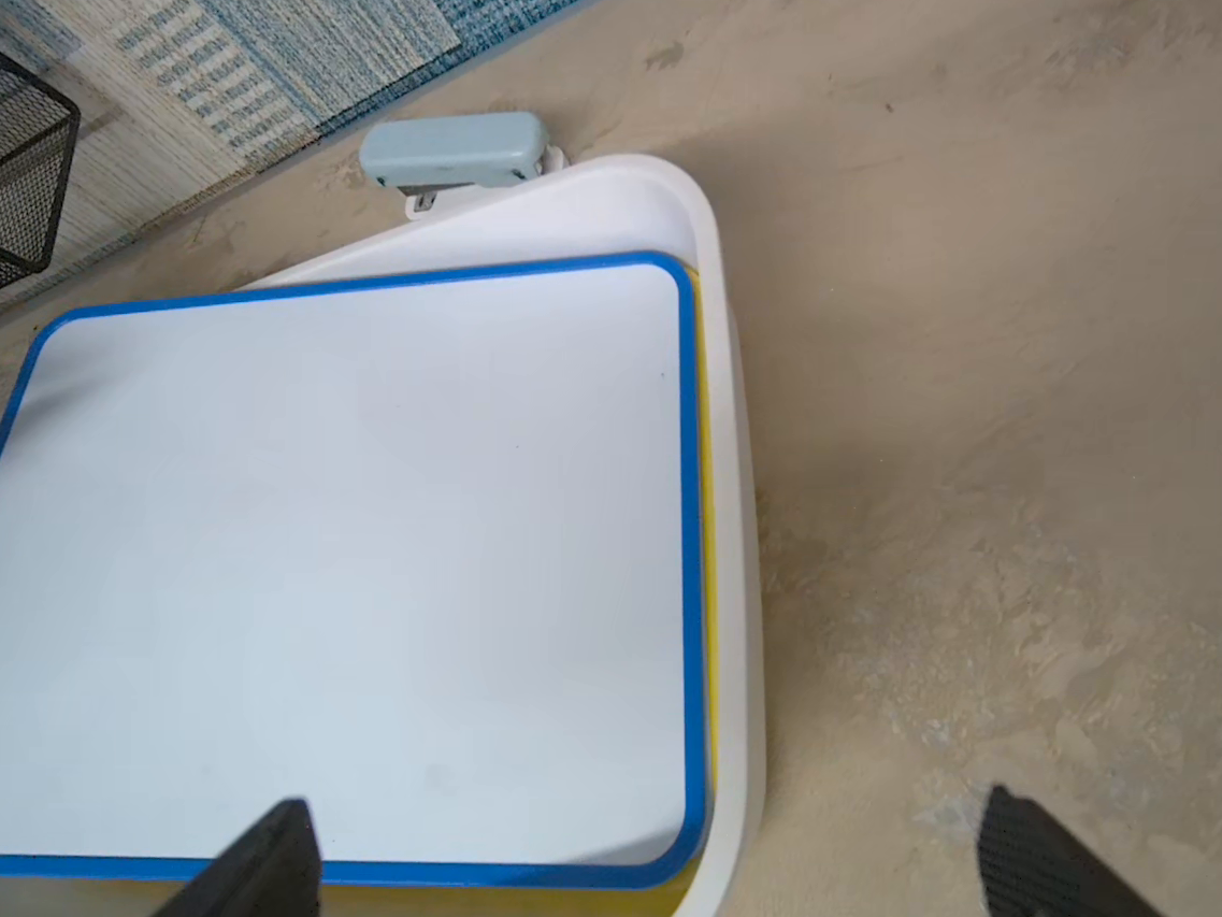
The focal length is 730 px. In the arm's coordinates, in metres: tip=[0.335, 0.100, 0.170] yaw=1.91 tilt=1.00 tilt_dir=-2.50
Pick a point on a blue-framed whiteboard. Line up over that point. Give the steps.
Blue-framed whiteboard: at (305, 560)
Where the gripper would land: (869, 844)
Offset right in the image ~ -0.163 m
Offset up in the image ~ 0.079 m
Image right, in the arm's axes = (cos(yaw), sin(yaw)) = (cos(1.91), sin(1.91)) = (-0.333, 0.943)
Image up, in the arm's axes = (-sin(yaw), cos(yaw)) = (-0.943, -0.333)
Move = offset right * image right + offset up * image up = -0.163 * (-0.333, 0.943) + 0.079 * (-0.943, -0.333) = (-0.020, -0.180) m
New position = tip + move = (0.335, 0.100) + (-0.020, -0.180) = (0.315, -0.080) m
Distance to move = sqrt((-0.020)**2 + (-0.180)**2) = 0.181 m
Already lined up (within 0.02 m)? 0.181 >= 0.02, so no
